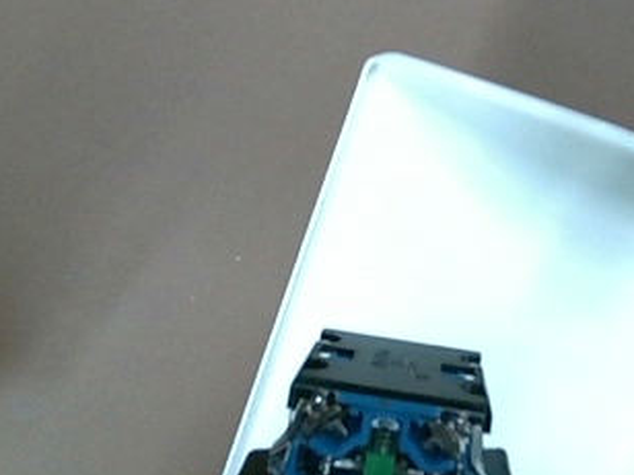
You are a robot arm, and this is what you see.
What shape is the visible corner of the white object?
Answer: It is a rounded corner where two straight edges meet.
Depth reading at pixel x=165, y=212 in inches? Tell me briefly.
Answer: Close to 18.4 inches.
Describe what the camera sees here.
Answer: A white, tray-like object with a raised rim sits on a plain brown surface. A black and blue gripper with a bit of green reaches in from the bottom edge. The white area is very bright, and a few tiny pale specks show on the brown surface.
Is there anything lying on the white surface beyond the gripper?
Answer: No, the part of the white surface that can be seen looks empty.
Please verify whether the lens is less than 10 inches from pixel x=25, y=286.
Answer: No.
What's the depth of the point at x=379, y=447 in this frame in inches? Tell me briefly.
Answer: Maybe 5.5 inches.
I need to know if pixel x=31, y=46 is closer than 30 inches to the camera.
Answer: Yes.
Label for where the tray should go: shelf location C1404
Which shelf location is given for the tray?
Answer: Shelf location C1404
